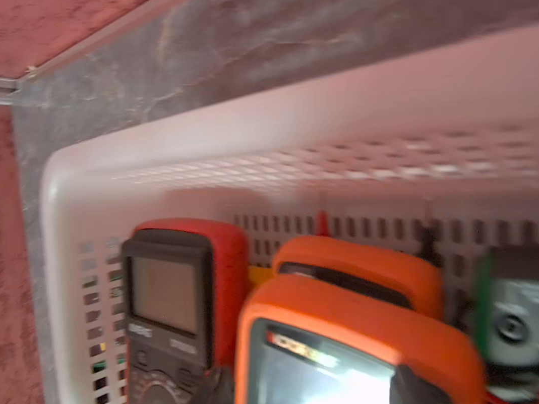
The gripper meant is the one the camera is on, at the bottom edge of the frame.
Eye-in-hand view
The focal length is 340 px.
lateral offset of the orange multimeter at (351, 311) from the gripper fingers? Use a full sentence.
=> Laterally, the orange multimeter at (351, 311) lies away from the gripper tips by 0.6 in to the right.
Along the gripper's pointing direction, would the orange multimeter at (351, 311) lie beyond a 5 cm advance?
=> no
